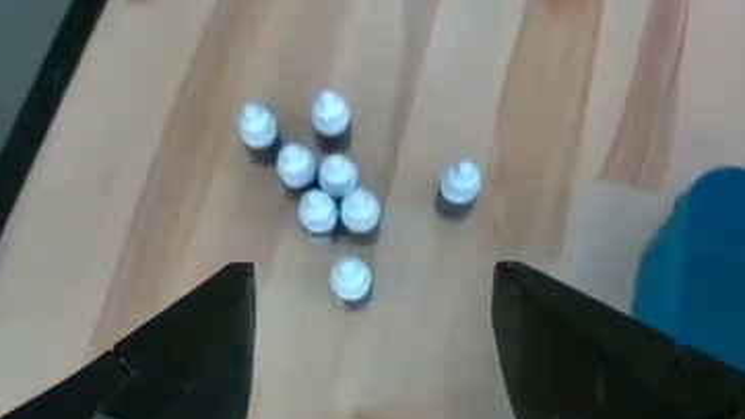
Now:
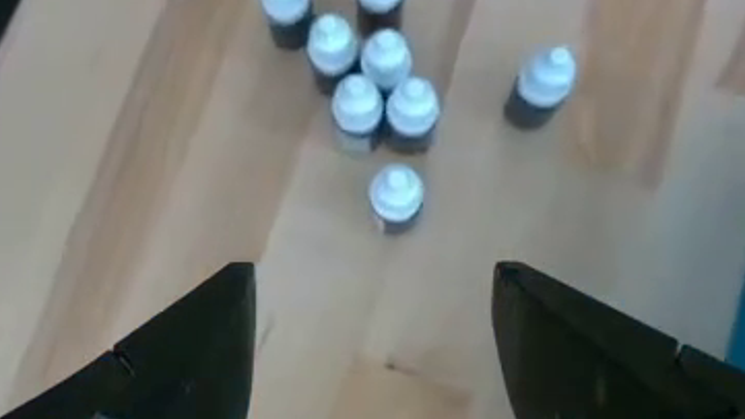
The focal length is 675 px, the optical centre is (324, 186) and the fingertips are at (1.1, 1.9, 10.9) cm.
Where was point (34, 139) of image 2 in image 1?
[61, 249]
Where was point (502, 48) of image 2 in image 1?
[429, 160]
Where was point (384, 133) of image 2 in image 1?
[341, 231]
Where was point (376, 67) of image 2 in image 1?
[330, 182]
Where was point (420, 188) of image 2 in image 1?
[368, 273]
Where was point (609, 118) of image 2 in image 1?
[517, 208]
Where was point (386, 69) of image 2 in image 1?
[337, 184]
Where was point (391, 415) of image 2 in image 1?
out of view
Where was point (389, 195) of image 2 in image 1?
[343, 280]
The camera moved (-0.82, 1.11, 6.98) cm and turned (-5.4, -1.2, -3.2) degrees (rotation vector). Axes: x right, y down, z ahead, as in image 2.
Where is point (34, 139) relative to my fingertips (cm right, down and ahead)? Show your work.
In image 1: (61, 249)
Lens distortion: small
Corrected for the turn = (61, 249) rotated by (5.4, 1.2, 3.2) degrees = (77, 171)
Disparity in x = 77 - 34 = 43 px
Pixels from centre = 77 - 324 = -247 px
Depth = (focal length * move right - pixels from centre * move ahead) / disparity = (675 * (-0.82) - (-247) * 6.98) / 43 = (-553.5 - (-1724.06)) / 43 = 1170.56 / 43 = 27.2 cm
Right of the camera = (x - centre x) * depth / focal length = (34 - 324) * 27.2 / 675 = -11.7 cm
Down from the camera = (y - centre y) * depth / focal length = (139 - 186) * 27.2 / 675 = -1.9 cm
From the fingertips = (right, down, depth) - fingertips = (-11.7, -1.9, 27.2) - (1.1, 1.9, 10.9) = (-12.8, -3.8, 16.3) cm
If I closed now, would that point be between the fingertips? no
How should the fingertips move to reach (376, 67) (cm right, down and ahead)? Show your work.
In image 1: (330, 182)
Lens distortion: small
Corrected for the turn = (330, 182) rotated by (5.4, 1.2, 3.2) degrees = (346, 119)
Disparity in y = 119 - 67 = 52 px
Pixels from centre = 119 - 186 = -67 px
Depth = (focal length * move down - pixels from centre * move ahead) / disparity = (675 * 1.11 - (-67) * 6.98) / 52 = (749.25 - (-467.66)) / 52 = 1216.91 / 52 = 23.4 cm
Right of the camera = (x - centre x) * depth / focal length = (376 - 324) * 23.4 / 675 = 1.8 cm
Down from the camera = (y - centre y) * depth / focal length = (67 - 186) * 23.4 / 675 = -4.1 cm
From the fingertips = (right, down, depth) - fingertips = (1.8, -4.1, 23.4) - (1.1, 1.9, 10.9) = (0.7, -6.0, 12.5) cm
If I closed now, would that point be between the fingertips? no
